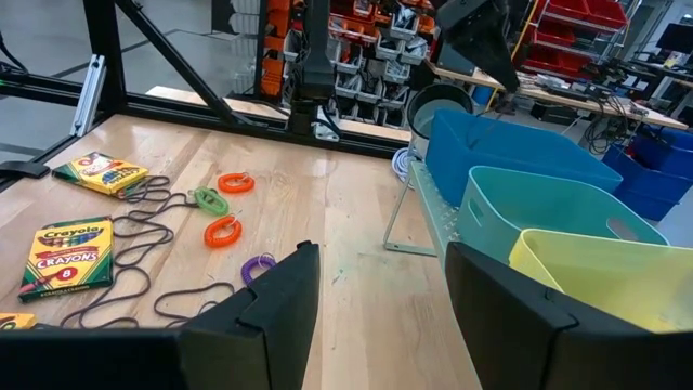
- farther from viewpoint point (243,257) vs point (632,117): Point (632,117).
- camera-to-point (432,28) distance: 7 feet.
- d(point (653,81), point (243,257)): 17 feet.
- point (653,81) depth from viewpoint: 13 feet.
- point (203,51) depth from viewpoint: 12 feet.
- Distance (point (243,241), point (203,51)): 13 feet.
